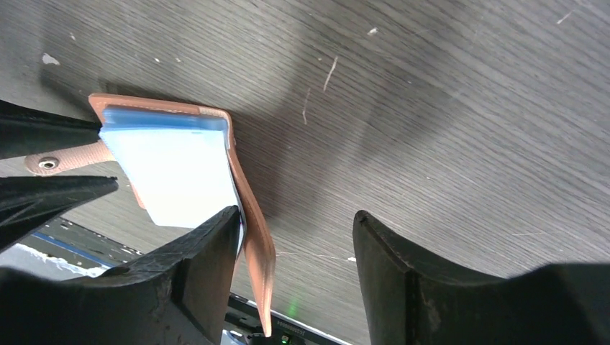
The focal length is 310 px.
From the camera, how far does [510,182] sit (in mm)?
153

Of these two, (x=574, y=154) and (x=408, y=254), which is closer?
(x=408, y=254)

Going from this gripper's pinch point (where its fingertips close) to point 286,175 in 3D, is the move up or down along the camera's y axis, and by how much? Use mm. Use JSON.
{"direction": "up", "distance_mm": 19}

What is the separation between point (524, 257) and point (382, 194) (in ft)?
0.320

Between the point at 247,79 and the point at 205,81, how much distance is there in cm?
2.3

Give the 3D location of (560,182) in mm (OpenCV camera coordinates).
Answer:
(123, 3, 146)

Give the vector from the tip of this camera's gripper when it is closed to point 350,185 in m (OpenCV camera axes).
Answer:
(0.031, -0.013, 0.030)

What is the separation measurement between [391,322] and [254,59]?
0.117 metres

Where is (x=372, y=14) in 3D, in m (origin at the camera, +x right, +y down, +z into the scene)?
(0.027, -0.061, 0.116)

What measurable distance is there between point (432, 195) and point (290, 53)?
106 millimetres

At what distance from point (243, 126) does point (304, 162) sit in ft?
0.127

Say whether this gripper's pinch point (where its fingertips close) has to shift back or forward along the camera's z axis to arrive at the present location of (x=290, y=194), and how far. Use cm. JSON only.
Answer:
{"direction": "forward", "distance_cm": 4.8}

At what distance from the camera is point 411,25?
11.5cm

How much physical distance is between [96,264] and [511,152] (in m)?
0.405

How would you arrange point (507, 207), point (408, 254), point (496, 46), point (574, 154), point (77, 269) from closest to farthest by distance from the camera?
point (408, 254) < point (496, 46) < point (574, 154) < point (507, 207) < point (77, 269)

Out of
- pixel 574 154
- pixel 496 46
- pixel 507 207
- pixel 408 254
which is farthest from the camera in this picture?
pixel 507 207

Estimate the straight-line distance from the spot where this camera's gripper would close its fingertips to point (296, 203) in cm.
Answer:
5.2

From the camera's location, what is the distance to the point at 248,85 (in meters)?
0.150

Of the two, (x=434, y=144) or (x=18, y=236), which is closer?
(x=434, y=144)

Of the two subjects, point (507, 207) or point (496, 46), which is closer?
point (496, 46)

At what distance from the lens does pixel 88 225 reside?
0.296m

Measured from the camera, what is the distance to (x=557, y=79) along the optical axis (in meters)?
0.116

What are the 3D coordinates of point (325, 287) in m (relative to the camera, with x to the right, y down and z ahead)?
(0.021, 0.096, 0.270)

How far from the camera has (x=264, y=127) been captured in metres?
0.165

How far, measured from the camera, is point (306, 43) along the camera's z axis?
0.424 feet

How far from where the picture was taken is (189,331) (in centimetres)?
8.3

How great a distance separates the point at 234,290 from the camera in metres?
0.320
